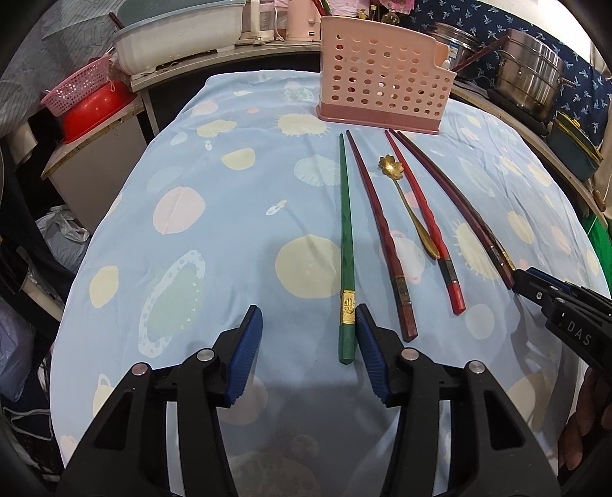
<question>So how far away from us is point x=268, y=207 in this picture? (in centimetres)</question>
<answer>approx. 17.5cm</answer>
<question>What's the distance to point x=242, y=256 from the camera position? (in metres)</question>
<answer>approx. 0.146m</answer>
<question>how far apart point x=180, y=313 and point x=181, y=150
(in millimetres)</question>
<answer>approx. 195mm</answer>
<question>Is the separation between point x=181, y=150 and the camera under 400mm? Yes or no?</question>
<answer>yes</answer>
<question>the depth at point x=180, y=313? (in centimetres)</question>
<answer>approx. 11.9cm</answer>
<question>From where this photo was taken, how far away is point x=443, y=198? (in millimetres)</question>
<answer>approx. 194mm</answer>
